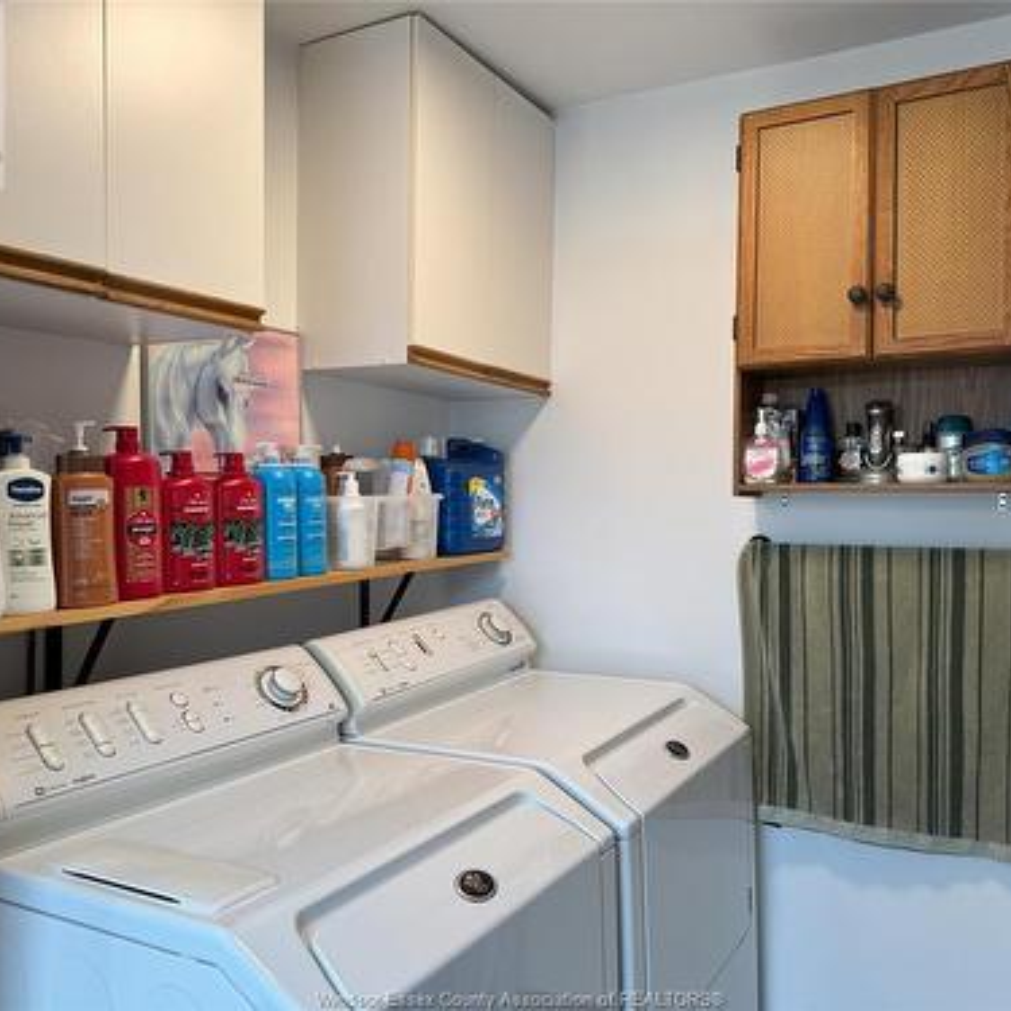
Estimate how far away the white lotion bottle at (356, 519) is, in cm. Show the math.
Opposite edges: (354, 470), (353, 569)
Physical span ~ 22.0 cm
Span in pixels = sqrt((354 - 353)**2 + (569 - 470)**2) = 99 px
Focal length ~ 920 px
Depth = focal length * physical span / span in pixels = 920 * 22.0 / 99 = 204.4 cm
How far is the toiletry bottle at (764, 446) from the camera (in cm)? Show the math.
Opposite edges: (761, 407), (761, 485)
Physical span ~ 18.4 cm
Span in pixels = 485 - 407 = 78 px
Depth = focal length * physical span / span in pixels = 920 * 18.4 / 78 = 217.0 cm
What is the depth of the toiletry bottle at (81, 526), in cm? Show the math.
Opposite edges: (79, 421), (87, 608)
Physical span ~ 29.7 cm
Span in pixels = sqrt((87 - 79)**2 + (608 - 421)**2) = 187 px
Depth = focal length * physical span / span in pixels = 920 * 29.7 / 187 = 146.1 cm
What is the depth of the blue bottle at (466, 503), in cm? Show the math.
Opposite edges: (464, 437), (464, 555)
Physical span ~ 32.1 cm
Span in pixels = 555 - 437 = 118 px
Depth = focal length * physical span / span in pixels = 920 * 32.1 / 118 = 250.3 cm
